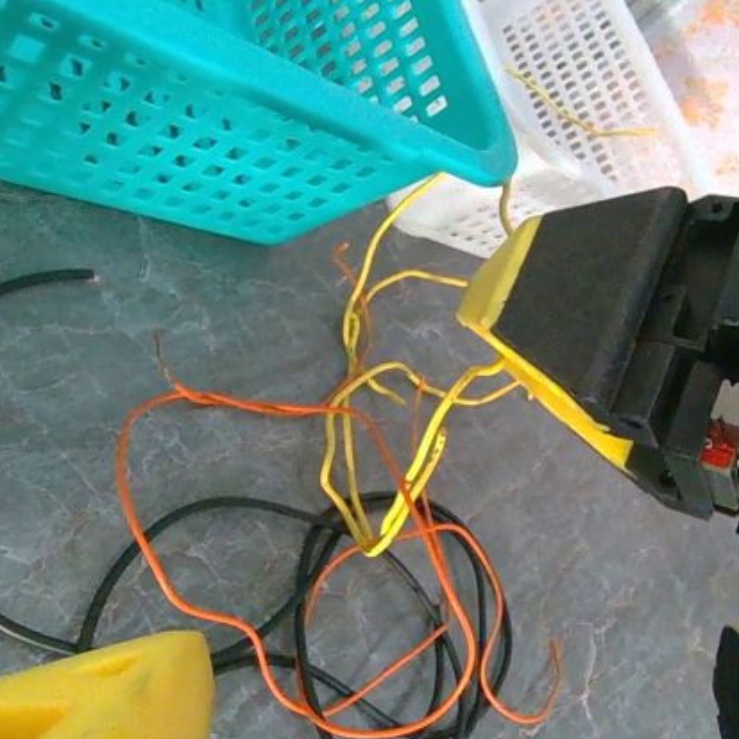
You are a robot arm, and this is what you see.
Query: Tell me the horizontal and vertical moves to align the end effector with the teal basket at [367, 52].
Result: Move 4.1 cm left and 7.6 cm up to align with the teal basket.
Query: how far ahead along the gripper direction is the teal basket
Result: 26.0 cm from the fingertips.
